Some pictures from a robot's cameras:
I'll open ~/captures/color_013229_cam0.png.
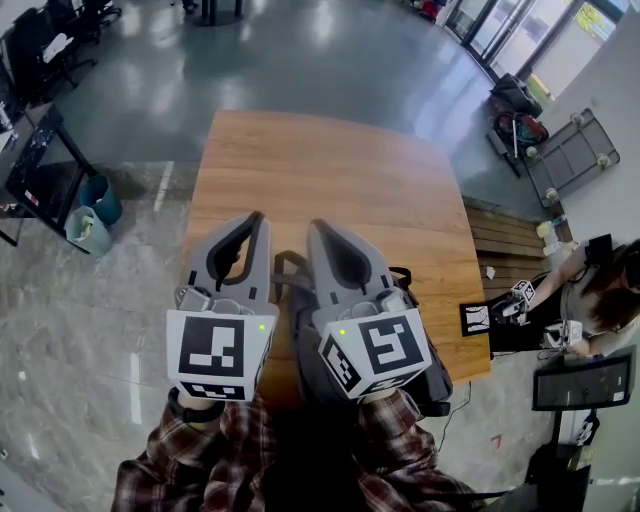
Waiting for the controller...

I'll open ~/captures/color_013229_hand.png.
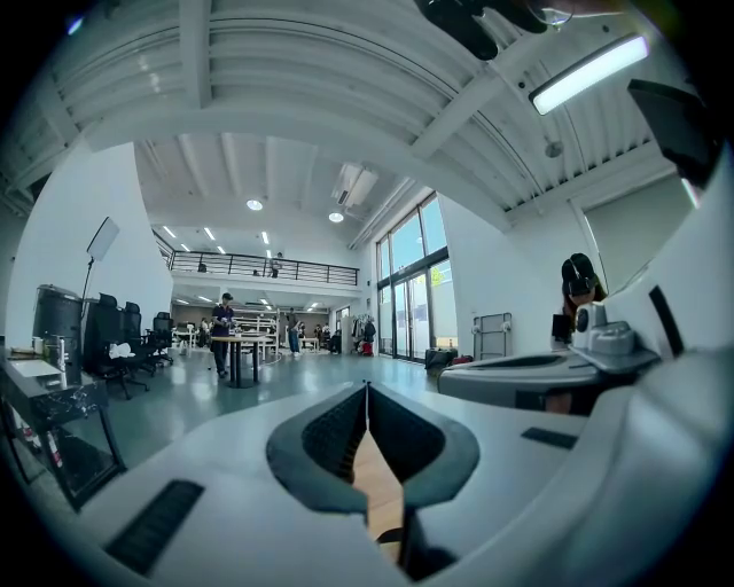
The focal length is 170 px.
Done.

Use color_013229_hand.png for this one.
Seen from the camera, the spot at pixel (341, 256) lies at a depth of 6.8 m.
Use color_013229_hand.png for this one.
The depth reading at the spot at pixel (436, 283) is 4.1 m.
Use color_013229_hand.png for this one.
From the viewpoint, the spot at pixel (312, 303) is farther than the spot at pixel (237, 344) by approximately 4.6 m.
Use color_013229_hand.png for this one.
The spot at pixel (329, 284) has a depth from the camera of 6.4 m.
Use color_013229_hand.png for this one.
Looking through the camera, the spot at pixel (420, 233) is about 4.7 m away.
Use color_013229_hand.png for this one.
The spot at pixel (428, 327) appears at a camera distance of 4.2 m.
